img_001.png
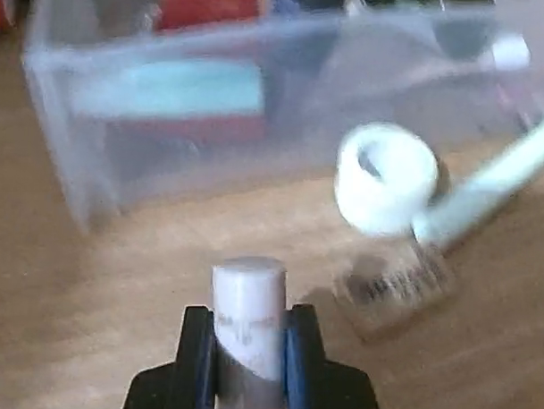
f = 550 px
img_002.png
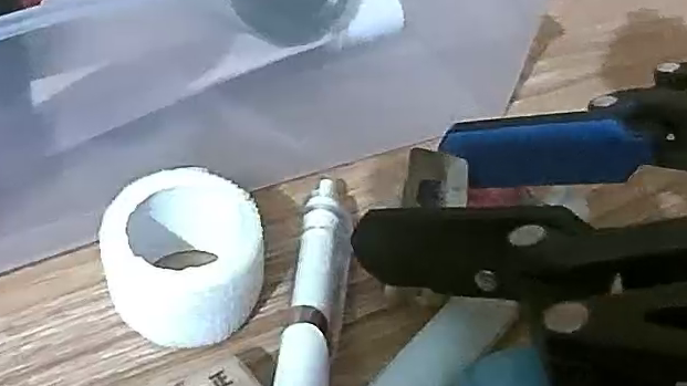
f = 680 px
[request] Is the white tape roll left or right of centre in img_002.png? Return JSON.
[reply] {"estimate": "left"}
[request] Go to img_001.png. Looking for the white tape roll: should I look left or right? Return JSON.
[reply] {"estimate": "right"}
